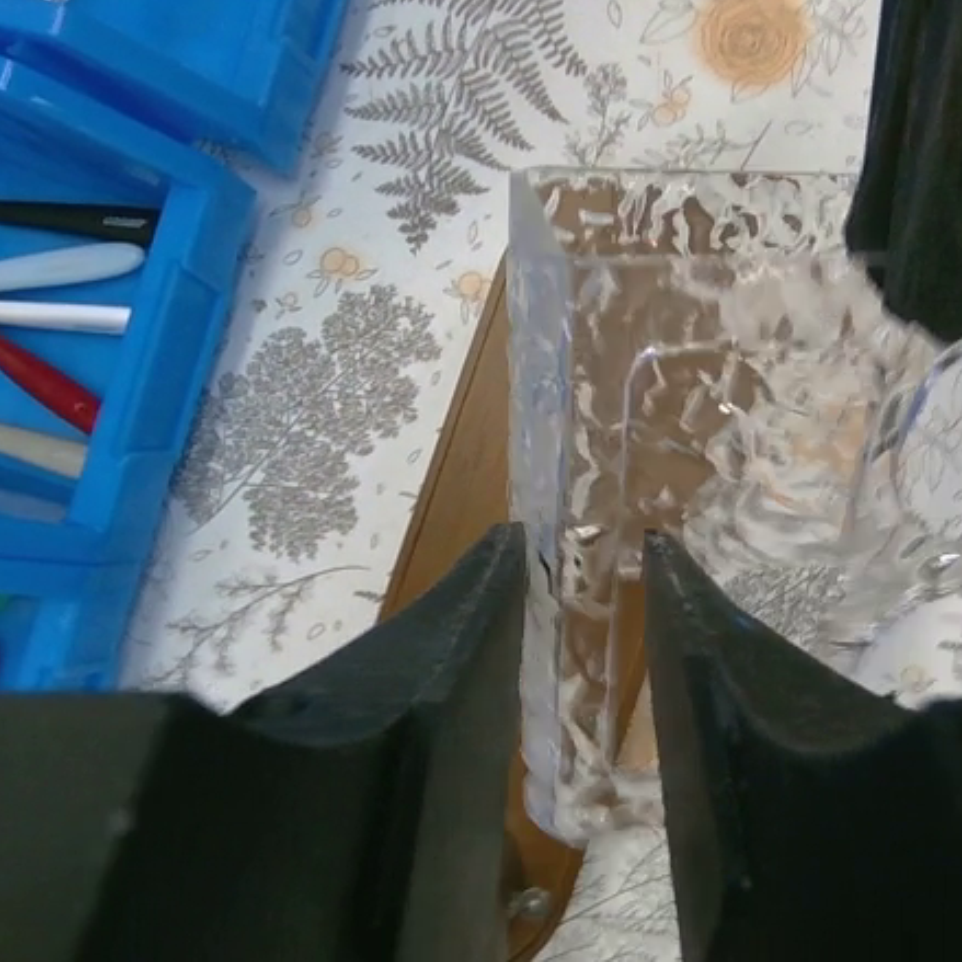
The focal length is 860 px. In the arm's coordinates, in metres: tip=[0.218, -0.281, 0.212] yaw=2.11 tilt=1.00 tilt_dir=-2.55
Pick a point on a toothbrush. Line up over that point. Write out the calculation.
Toothbrush: at (51, 386)
Where the gripper would land: (625, 547)
Error right in the image ~ -0.235 m
Error up in the image ~ 0.063 m
Image right, in the arm's axes = (cos(yaw), sin(yaw)) = (cos(2.11), sin(2.11)) = (-0.513, 0.858)
Image up, in the arm's axes = (-sin(yaw), cos(yaw)) = (-0.858, -0.513)
Move = error right * image right + error up * image up = -0.235 * (-0.513, 0.858) + 0.063 * (-0.858, -0.513) = (0.067, -0.234) m
Goal = tip + move = (0.218, -0.281) + (0.067, -0.234) = (0.285, -0.515) m
Length of the move = sqrt(0.067**2 + (-0.234)**2) = 0.243 m
Lined up already (within 0.02 m)? 0.243 >= 0.02, so no
